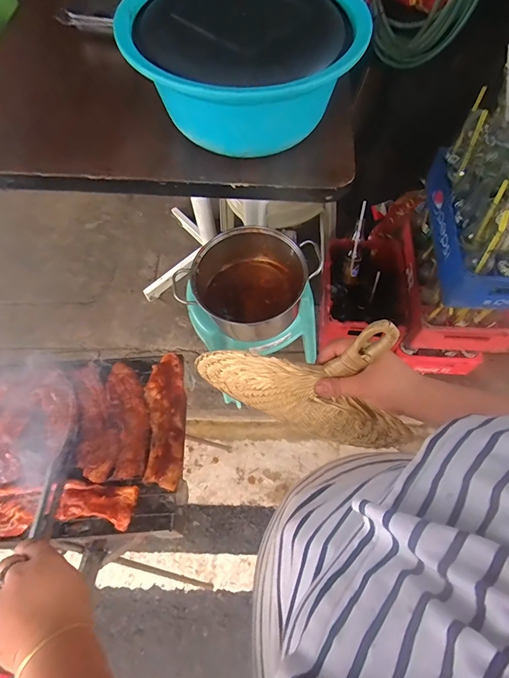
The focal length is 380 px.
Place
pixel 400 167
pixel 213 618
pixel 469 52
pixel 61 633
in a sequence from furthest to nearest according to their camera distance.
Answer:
pixel 400 167, pixel 213 618, pixel 469 52, pixel 61 633

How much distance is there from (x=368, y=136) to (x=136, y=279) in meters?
1.026

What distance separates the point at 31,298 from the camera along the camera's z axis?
1537mm

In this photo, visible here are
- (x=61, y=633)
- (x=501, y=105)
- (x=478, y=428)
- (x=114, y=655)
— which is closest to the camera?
(x=478, y=428)

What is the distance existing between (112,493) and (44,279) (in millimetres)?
1250

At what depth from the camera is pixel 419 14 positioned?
116.6 centimetres

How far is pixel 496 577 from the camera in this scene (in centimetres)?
18.8

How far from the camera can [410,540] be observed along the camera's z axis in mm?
220

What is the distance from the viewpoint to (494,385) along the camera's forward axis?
1.310 meters

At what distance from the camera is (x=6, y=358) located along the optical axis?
4.205ft

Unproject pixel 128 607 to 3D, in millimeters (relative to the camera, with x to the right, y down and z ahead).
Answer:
(-394, 844, 1189)

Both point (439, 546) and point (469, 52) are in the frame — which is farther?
point (469, 52)

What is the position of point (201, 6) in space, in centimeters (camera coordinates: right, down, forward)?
(-8.4, -52.5, 61.1)

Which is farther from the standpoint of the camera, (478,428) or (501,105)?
(501,105)

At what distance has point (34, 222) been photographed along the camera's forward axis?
1585mm

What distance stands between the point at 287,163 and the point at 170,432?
1.713 ft

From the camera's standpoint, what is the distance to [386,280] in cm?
119.5

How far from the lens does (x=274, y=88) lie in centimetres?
53.4

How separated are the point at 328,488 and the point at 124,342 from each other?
3.607 ft

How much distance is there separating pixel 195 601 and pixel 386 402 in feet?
3.576

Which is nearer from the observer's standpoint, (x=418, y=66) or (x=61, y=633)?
(x=61, y=633)

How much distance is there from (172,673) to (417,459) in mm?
1190

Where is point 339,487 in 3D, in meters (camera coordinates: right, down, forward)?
(0.085, 0.148, 0.372)
